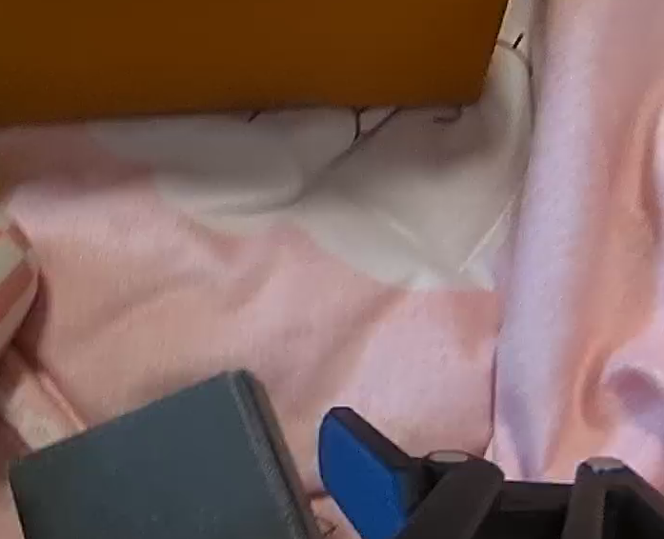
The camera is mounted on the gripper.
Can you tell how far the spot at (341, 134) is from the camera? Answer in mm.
Depth: 262 mm.

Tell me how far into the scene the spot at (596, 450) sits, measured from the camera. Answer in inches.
Somewhere near 7.2 in.

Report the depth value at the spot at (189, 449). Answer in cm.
Approximately 17.1 cm.

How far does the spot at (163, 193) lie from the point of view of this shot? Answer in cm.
I'd estimate 24.2 cm.

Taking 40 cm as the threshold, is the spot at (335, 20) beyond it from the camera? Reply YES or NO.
NO

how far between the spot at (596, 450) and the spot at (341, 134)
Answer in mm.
It's about 144 mm.

